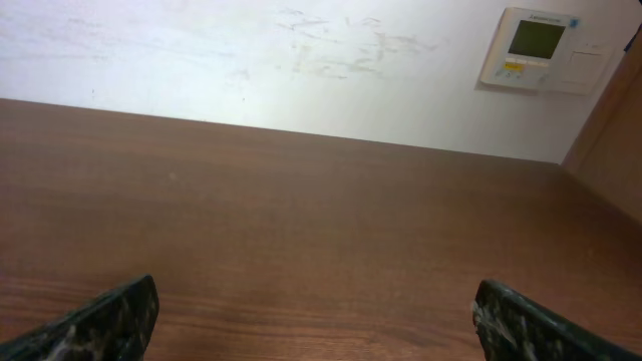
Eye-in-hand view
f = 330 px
How far is the spot at (x=127, y=93) located from the spot at (x=551, y=343)?
(a) 12.5in
(b) 18.1in
(c) 8.7in
(d) 26.2in
Answer:
d
How far is the spot at (x=621, y=243) located from the spot at (x=490, y=131)?
(a) 21.5in
(b) 10.7in
(c) 15.1in
Answer:
b
How far is the spot at (x=357, y=292) located from the spot at (x=460, y=88)?
(a) 17.5in
(b) 24.6in
(c) 34.7in
Answer:
a
Is distance camera to the spot at (x=551, y=343) smaller than 4.3in?
(a) Yes
(b) No
Answer:
a
Where along the depth axis is the spot at (x=621, y=243), counting from the camera?
(a) 10.1in
(b) 17.8in
(c) 31.4in
Answer:
b
Could you estimate how far the spot at (x=490, y=131) is from the camera?
(a) 12.7in
(b) 24.9in
(c) 3.3in
(d) 6.4in
Answer:
b
Need the closer of the spot at (x=357, y=292) and the spot at (x=127, y=93) to the camera.
(a) the spot at (x=127, y=93)
(b) the spot at (x=357, y=292)
Answer:
b
